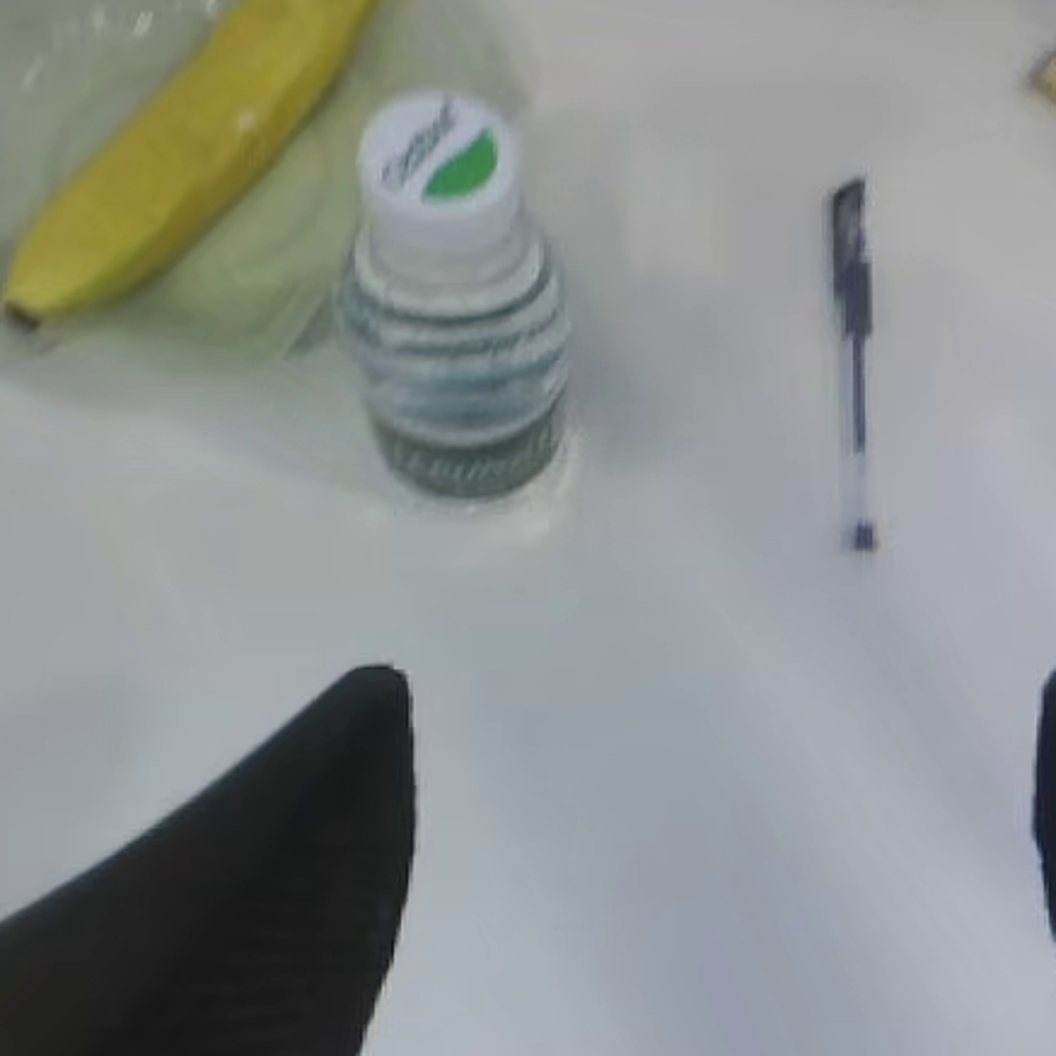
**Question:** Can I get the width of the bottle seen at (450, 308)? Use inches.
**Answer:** 2.1 inches

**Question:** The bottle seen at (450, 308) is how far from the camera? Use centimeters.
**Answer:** 27.3 centimeters

